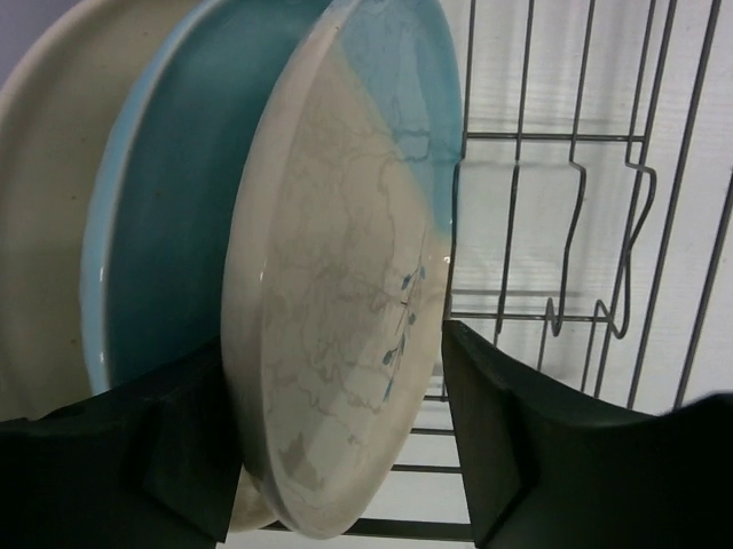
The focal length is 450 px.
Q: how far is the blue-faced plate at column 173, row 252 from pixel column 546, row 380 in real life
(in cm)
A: Roughly 8.7 cm
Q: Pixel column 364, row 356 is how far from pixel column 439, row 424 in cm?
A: Roughly 20.7 cm
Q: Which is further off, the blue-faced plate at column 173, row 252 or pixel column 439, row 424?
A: Pixel column 439, row 424
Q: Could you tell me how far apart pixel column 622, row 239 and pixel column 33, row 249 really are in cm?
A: Roughly 29.9 cm
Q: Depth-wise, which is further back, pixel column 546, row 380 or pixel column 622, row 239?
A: Pixel column 622, row 239
